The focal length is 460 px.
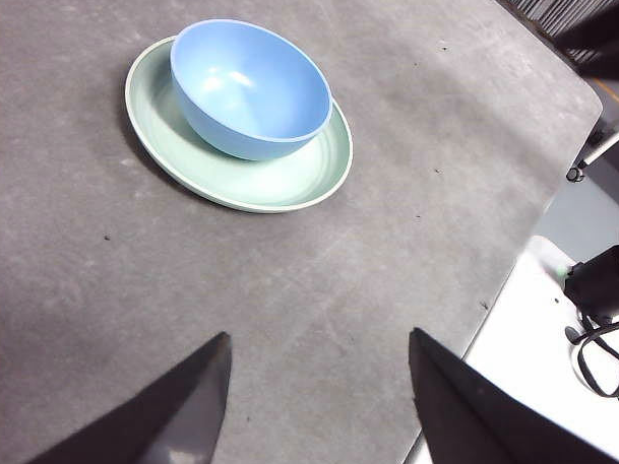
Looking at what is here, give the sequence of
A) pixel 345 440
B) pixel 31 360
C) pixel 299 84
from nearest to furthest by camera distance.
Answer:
pixel 31 360, pixel 345 440, pixel 299 84

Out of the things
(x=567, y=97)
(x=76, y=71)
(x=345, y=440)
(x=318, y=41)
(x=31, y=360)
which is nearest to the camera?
(x=31, y=360)

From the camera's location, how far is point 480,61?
2.325 feet

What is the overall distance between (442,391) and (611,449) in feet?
1.400

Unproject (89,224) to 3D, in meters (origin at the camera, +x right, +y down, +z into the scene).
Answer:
(-0.150, -0.005, 0.322)

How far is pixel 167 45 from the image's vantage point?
0.415m

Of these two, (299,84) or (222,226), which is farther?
(299,84)

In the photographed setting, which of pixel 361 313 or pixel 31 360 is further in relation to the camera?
pixel 361 313

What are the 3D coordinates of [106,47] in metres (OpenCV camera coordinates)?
(-0.180, -0.164, 0.416)

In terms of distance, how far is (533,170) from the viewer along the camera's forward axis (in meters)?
0.603

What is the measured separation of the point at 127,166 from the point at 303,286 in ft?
0.540

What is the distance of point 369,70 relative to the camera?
570 millimetres

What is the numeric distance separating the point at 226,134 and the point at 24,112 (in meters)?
0.149

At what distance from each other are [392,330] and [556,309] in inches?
8.21

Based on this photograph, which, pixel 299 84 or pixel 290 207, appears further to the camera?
pixel 299 84

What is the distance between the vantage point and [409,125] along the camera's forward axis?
0.542 m

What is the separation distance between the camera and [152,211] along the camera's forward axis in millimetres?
347

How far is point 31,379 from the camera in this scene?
261 millimetres

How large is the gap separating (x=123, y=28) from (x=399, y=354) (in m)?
0.385

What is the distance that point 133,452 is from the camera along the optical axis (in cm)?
7.3

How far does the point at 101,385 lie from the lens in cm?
27.3

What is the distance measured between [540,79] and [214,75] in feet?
1.939

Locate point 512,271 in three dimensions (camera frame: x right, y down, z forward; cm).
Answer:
(21.2, 4.1, 47.7)
